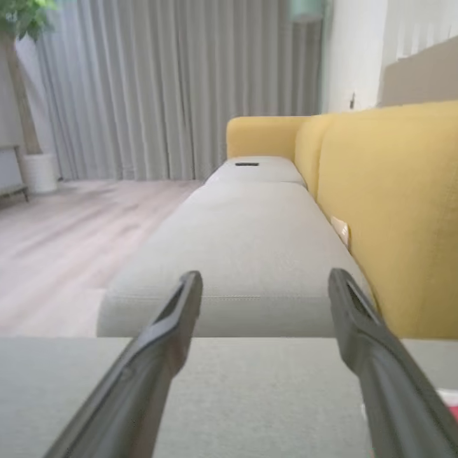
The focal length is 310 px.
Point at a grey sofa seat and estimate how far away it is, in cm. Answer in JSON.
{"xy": [247, 233], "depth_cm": 82.2}
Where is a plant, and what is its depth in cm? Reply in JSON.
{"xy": [9, 20], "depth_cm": 254.3}
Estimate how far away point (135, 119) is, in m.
3.52
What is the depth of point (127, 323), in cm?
58.8
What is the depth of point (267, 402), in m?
0.31
